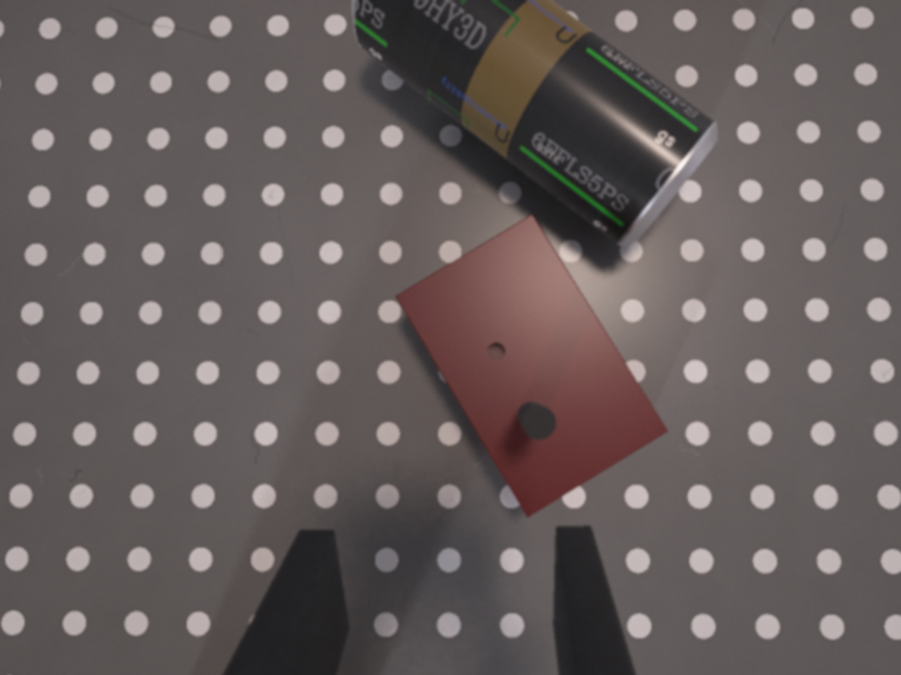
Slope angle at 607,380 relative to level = 0 degrees
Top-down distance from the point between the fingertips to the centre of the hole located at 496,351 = 0.05 m
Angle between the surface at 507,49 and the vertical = 75 degrees
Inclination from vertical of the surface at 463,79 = 40 degrees
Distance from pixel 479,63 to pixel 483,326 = 0.09 m
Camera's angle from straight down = 7 degrees
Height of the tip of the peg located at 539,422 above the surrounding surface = 0.05 m
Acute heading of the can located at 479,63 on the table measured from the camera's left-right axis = 39 degrees
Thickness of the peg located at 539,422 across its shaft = 0.01 m
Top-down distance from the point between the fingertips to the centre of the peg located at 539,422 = 0.03 m
